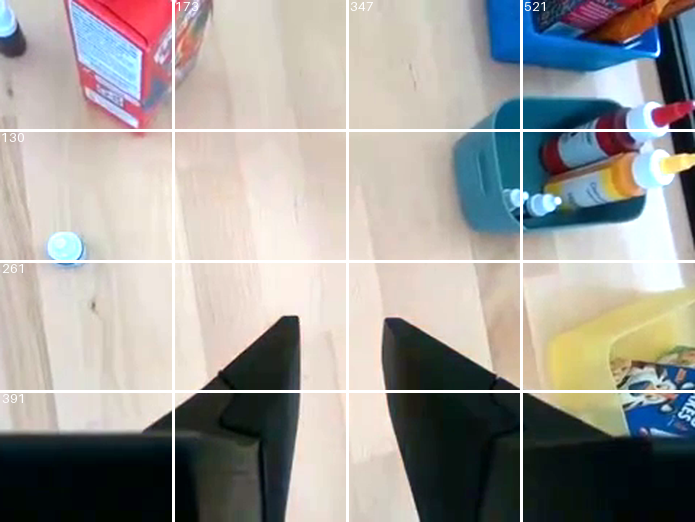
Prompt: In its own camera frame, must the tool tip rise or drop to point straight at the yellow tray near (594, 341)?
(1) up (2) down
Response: 2

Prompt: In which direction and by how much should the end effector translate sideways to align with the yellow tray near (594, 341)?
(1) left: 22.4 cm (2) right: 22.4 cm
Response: 2

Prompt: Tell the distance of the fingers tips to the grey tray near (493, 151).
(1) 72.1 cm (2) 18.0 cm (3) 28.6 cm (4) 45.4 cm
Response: 3

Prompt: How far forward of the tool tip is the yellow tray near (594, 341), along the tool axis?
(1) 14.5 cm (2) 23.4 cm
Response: 2

